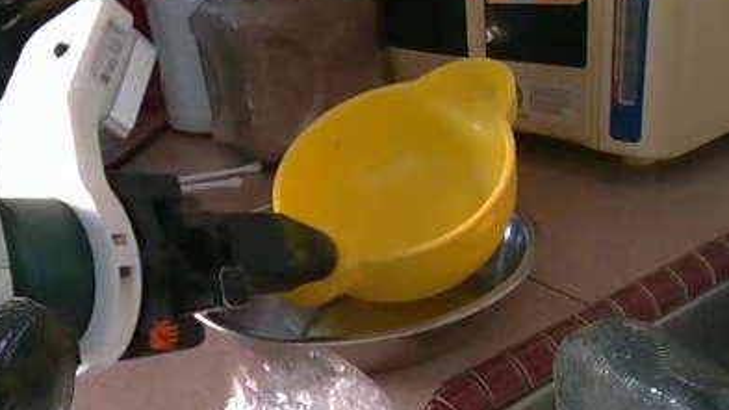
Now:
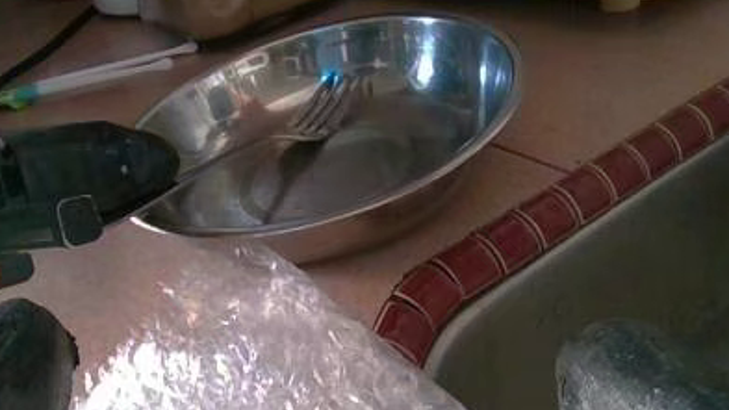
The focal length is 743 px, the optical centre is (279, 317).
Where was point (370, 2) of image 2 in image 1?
hidden
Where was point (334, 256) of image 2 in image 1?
[386, 366]
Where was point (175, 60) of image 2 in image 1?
[243, 178]
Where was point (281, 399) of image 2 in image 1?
out of view
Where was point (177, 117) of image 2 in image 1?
hidden
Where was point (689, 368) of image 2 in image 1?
on the gripper
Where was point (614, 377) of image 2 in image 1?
on the gripper
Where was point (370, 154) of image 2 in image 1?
hidden
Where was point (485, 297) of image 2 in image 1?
[512, 407]
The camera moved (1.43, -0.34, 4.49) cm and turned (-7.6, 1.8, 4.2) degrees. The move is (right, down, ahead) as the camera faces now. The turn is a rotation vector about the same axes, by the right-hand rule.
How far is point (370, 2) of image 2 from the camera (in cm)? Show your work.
In image 1: hidden, so can't triangulate
Depth by eye ≈ 47.1 cm
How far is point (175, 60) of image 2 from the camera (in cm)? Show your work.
In image 1: (243, 178)
Lens distortion: small
Corrected for the turn = (243, 178) rotated by (7.6, -1.8, -4.2) degrees = (204, 76)
Shift in x = 204 - 175 = 29 px
Pixels from centre = 204 - 279 = -75 px
Depth = (focal length * move right - pixels from centre * move ahead) / shift = (743 * 1.43 - (-75) * 4.49) / 29 = (1062.49 - (-336.75)) / 29 = 1399.24 / 29 = 48.2 cm
